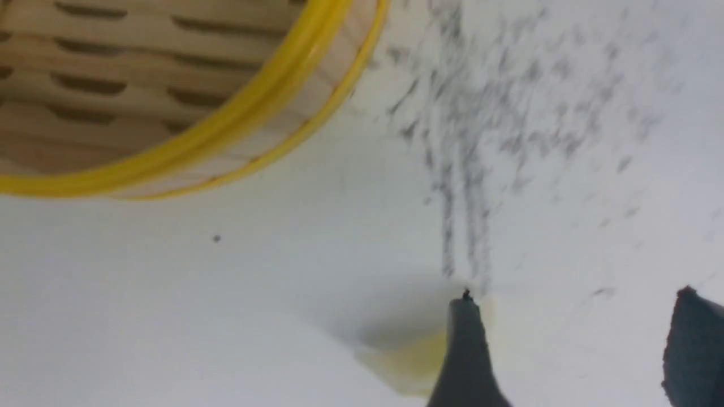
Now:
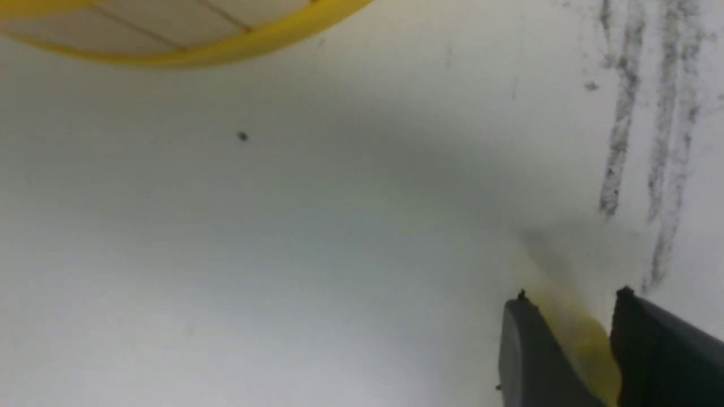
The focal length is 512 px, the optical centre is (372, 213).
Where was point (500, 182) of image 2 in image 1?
[381, 261]
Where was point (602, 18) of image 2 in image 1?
[427, 162]
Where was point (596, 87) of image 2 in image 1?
[429, 200]
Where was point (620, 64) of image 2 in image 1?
[441, 187]
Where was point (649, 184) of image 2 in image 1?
[469, 256]
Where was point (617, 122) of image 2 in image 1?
[445, 220]
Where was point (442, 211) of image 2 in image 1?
[348, 282]
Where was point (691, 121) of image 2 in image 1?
[486, 218]
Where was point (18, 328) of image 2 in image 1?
[68, 386]
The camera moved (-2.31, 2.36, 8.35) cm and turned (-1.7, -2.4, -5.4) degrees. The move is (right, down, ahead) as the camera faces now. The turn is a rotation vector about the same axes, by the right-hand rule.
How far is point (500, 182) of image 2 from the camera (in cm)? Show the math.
Match in image 1: (381, 261)
Lens distortion: small
Without the rotation = (381, 261) rotated by (1.7, 2.4, 5.4) degrees = (399, 247)
Disparity in x = 399 - 500 = -101 px
Pixels from centre = 399 - 372 = 27 px
Depth = (focal length * move right - pixels from centre * move ahead) / disparity = (512 * (-2.31) - 27 * 8.35) / (-101) = (-1182.72 - 225.45) / (-101) = -1408.17 / (-101) = 13.9 cm
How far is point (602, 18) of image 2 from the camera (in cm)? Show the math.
Match in image 1: (427, 162)
Lens distortion: small
Without the rotation = (427, 162) rotated by (1.7, 2.4, 5.4) degrees = (454, 153)
Disparity in x = 454 - 602 = -148 px
Pixels from centre = 454 - 372 = 82 px
Depth = (focal length * move right - pixels from centre * move ahead) / disparity = (512 * (-2.31) - 82 * 8.35) / (-148) = (-1182.72 - 684.7) / (-148) = -1867.42 / (-148) = 12.6 cm
